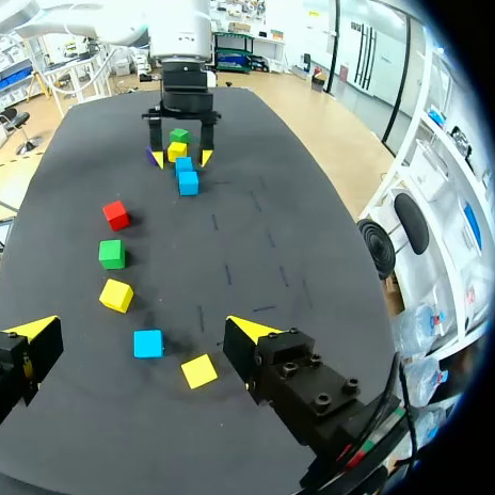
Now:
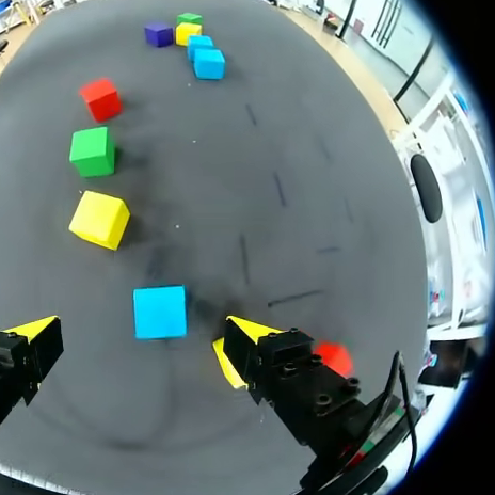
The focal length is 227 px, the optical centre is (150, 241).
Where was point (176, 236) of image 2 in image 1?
[160, 305]
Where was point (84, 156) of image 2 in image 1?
[107, 258]
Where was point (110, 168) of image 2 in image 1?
[122, 264]
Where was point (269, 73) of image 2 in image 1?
[235, 179]
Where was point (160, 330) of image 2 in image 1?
[147, 352]
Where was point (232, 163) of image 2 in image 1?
[197, 260]
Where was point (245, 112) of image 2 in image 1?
[211, 220]
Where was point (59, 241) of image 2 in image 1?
[90, 307]
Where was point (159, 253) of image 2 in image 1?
[150, 315]
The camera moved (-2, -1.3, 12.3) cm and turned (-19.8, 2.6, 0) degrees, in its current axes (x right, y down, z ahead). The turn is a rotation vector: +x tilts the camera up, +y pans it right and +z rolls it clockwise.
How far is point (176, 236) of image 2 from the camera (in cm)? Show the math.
In image 1: (160, 305)
Lens distortion: small
With the camera's turn undone = (160, 305) rotated by (19.8, -2.6, 0) degrees = (149, 225)
Disparity in x = 149 - 176 = -27 px
Pixels from centre = 149 - 150 = -1 px
Depth = (focal length * move right - pixels from centre * move ahead) / disparity = (227 * (-2) - (-1) * 12.3) / (-27) = (-454 - (-12.3)) / (-27) = -441.7 / (-27) = 16.4 cm
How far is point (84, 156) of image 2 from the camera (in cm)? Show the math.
In image 1: (107, 258)
Lens distortion: too large to triangulate
Estimated depth: about 15.7 cm
